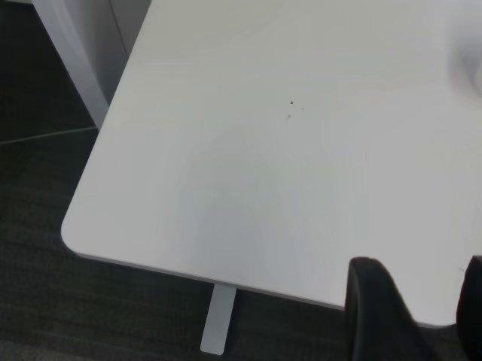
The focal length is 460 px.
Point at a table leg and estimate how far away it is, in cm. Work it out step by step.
Position in the image: (216, 326)
Endpoints: (207, 317), (229, 322)
Size in the image = √((229 − 207)² + (322 − 317)²) = 23 px
Actual size ≈ 6.7 cm
Depth = focal length × actual size ÷ size in the image = 460 × 6.7 ÷ 23 = 134.0 cm
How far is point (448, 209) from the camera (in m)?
0.510
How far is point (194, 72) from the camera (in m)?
0.596
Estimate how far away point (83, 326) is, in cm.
138.6
